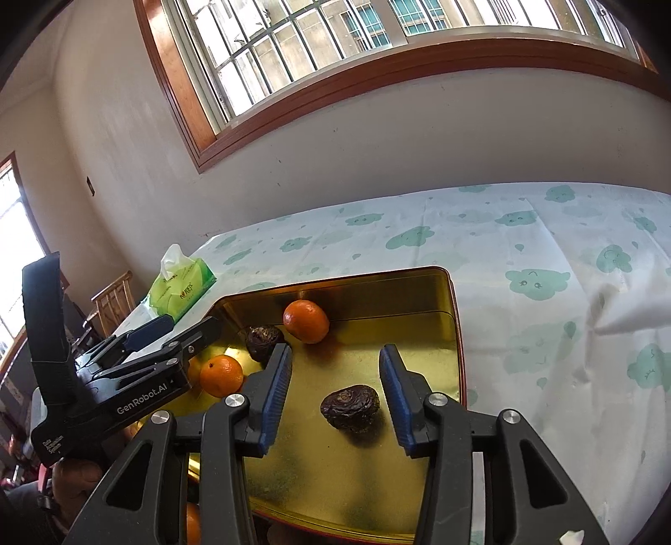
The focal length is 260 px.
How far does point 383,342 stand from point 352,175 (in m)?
0.500

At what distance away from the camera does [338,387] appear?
0.616 ft

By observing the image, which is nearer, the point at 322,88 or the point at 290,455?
the point at 290,455

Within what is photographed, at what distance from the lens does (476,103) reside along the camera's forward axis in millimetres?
359

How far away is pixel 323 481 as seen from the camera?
0.426 feet

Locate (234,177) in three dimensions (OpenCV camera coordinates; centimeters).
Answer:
(-32.9, -35.5, 75.5)

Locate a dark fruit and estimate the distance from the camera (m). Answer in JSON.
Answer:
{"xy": [350, 408], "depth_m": 0.140}

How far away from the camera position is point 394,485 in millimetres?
114

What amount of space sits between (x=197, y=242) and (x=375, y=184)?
2.991 feet

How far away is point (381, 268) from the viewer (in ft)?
0.977

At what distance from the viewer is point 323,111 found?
1.677 feet

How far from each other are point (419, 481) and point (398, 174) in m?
0.576

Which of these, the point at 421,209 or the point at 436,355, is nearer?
the point at 436,355

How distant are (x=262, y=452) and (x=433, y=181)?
0.585m

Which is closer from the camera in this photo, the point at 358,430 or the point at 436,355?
the point at 358,430

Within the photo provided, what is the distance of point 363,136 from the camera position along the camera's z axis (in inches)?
20.35

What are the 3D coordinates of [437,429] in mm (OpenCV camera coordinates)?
(31, 43, 64)

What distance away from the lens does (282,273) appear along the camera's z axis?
37.3cm
